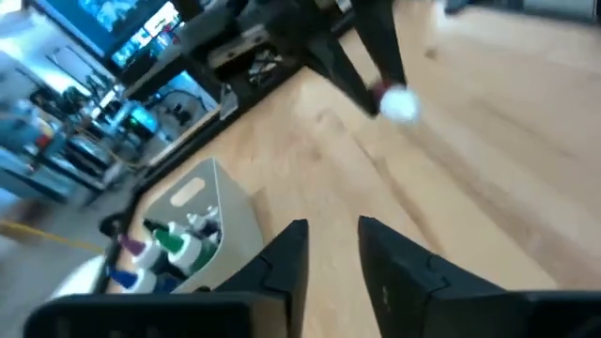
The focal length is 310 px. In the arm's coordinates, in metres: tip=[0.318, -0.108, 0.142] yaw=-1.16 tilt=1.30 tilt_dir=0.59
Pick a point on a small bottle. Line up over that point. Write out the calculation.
Small bottle: at (191, 252)
Spot straight below the gripper: below the picture
Offset right in the picture ≈ -0.162 m
Offset up in the picture ≈ 0.086 m
Picture right, in the arm's axes = (cos(yaw), sin(yaw)) = (cos(-1.16), sin(-1.16)) = (0.399, -0.917)
Picture up, in the arm's axes = (-sin(yaw), cos(yaw)) = (0.917, 0.399)
Move = offset right × picture right + offset up × picture up = -0.162 × (0.399, -0.917) + 0.086 × (0.917, 0.399) = (0.014, 0.183) m
Target = tip + move = (0.318, -0.108) + (0.014, 0.183) = (0.332, 0.075) m
Distance to move = √(0.014² + 0.183²) = 0.184 m
Lined up before the move (within 0.02 m)? 0.184 ≥ 0.02, so no
